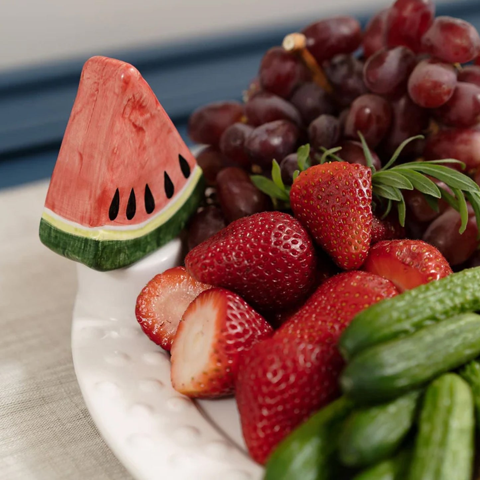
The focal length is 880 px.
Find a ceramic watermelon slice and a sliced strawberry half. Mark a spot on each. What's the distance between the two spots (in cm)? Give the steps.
Ceramic watermelon slice: pixel (117, 173), depth: about 27.8 cm
Sliced strawberry half: pixel (214, 342), depth: about 24.8 cm
Gap across the image: about 5.9 cm
Depth gap = 27.8 - 24.8 = 3.0 cm
Straight-line distance = sqrt(gap across the image^2 + depth gap^2) = sqrt(5.9^2 + 3.0^2) = 6.6 cm
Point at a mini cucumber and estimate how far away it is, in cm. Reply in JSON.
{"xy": [377, 430], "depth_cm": 21.3}
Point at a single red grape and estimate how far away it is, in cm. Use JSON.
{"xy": [405, 125], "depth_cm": 31.4}
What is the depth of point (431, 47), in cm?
31.6
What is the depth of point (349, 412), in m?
0.223
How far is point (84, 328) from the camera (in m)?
0.285
